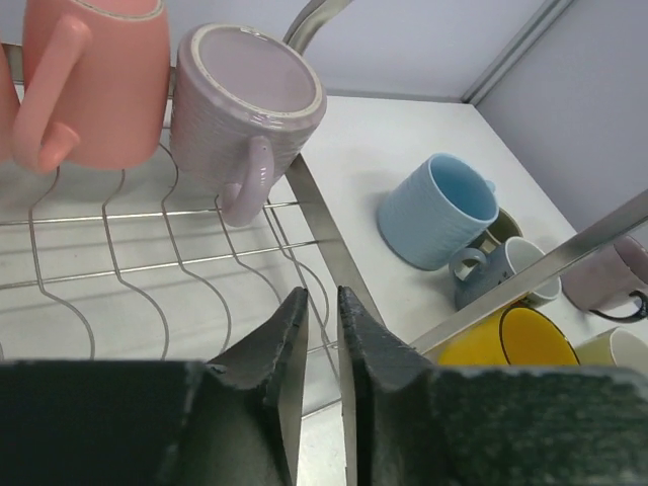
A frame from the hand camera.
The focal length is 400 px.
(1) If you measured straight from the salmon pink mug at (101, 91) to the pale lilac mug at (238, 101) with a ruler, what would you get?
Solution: About 3.0 inches.
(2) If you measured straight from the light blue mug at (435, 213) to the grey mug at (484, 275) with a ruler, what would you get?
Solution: About 3.0 inches.
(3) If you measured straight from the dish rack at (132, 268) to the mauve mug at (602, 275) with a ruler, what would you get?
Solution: About 20.9 inches.
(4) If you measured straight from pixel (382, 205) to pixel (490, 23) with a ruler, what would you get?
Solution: About 16.0 inches.
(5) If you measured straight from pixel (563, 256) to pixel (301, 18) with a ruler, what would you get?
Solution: About 9.8 inches.
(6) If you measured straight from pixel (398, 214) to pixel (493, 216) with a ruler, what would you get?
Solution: About 3.7 inches.
